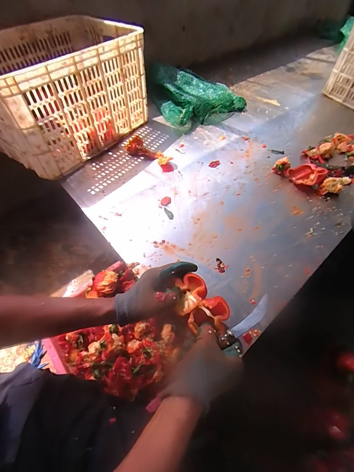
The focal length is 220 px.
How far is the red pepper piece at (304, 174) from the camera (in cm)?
69.2
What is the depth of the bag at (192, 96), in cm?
94.1
